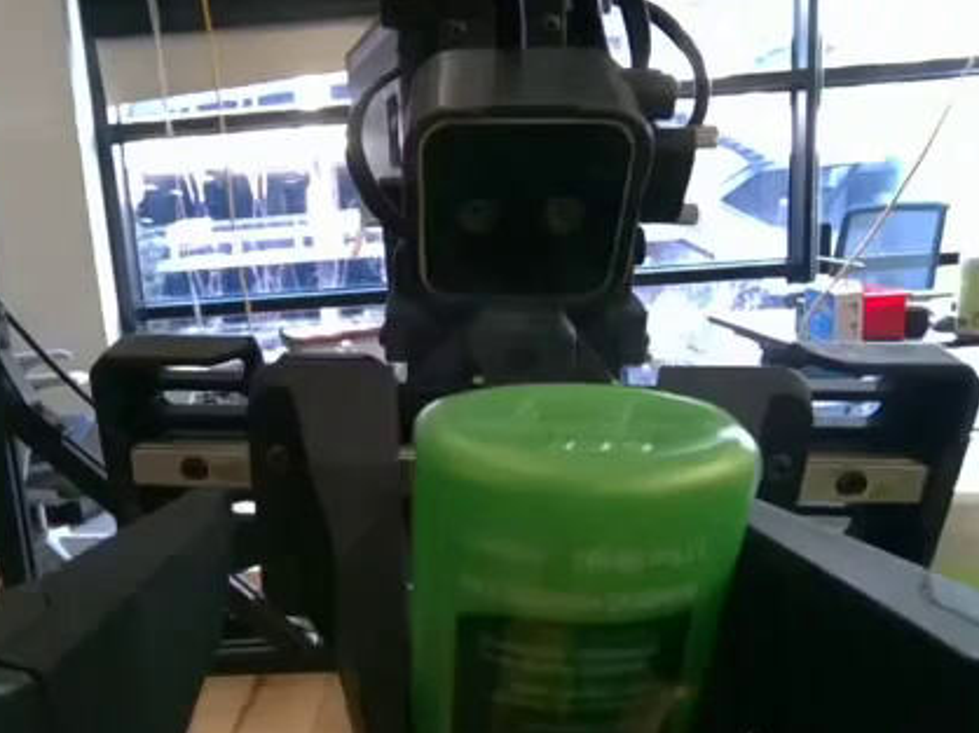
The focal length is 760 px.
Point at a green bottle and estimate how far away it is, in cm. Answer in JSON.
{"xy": [584, 481], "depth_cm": 7.4}
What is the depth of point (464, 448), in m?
0.080
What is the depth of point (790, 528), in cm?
8.6
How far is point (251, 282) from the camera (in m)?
3.403
